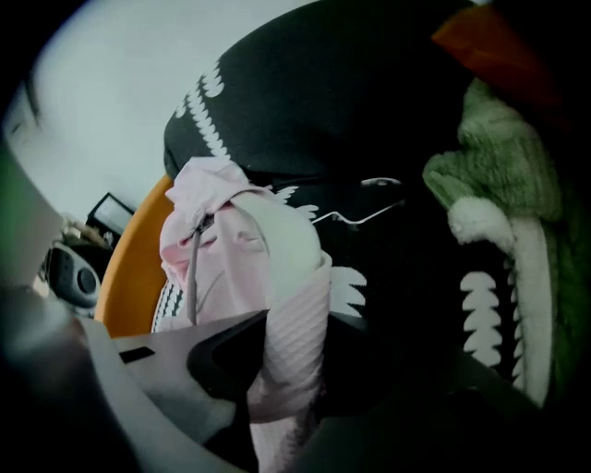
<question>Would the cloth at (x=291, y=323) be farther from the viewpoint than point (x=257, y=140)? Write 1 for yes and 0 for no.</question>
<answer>0</answer>
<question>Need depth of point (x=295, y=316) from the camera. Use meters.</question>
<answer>0.086</answer>
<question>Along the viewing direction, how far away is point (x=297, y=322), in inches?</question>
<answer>3.3</answer>
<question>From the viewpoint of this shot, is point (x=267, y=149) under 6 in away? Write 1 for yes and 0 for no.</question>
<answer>0</answer>
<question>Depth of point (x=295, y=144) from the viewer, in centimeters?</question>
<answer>19.7</answer>
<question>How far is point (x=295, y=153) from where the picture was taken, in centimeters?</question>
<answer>20.8</answer>
